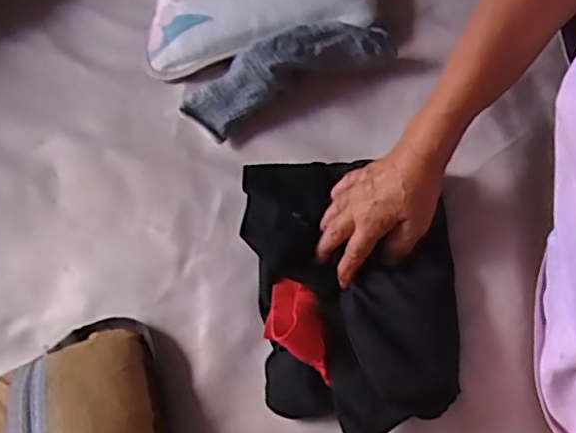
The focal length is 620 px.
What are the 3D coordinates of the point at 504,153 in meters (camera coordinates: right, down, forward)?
(0.212, -0.061, 0.583)

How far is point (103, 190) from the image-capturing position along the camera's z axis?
67.1cm

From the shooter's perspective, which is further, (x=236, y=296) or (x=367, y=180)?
(x=236, y=296)

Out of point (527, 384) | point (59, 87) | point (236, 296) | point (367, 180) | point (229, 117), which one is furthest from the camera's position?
point (59, 87)

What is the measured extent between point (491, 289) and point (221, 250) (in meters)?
0.26

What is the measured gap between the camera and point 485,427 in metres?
0.48

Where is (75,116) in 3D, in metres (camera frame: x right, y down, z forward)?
(-0.217, -0.106, 0.728)

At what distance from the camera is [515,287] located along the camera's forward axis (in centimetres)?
52.4

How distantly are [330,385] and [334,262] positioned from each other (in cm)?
11.2

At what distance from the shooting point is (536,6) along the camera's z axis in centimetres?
40.5

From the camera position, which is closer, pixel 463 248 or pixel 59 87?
pixel 463 248

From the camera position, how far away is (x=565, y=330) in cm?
39.2

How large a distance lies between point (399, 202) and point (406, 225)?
2.1 centimetres

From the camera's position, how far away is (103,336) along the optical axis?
573 millimetres

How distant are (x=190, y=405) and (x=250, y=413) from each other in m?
0.05

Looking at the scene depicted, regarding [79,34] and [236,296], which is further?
[79,34]

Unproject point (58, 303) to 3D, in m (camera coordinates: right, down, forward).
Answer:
(-0.203, 0.079, 0.636)

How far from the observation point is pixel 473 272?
540 millimetres

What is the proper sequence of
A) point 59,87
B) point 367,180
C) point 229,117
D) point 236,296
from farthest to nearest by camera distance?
point 59,87 → point 229,117 → point 236,296 → point 367,180

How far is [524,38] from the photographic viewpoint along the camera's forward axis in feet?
1.39

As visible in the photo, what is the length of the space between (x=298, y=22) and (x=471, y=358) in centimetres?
39.0

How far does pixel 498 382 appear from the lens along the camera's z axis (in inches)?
19.22

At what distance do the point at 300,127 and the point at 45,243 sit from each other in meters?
0.27
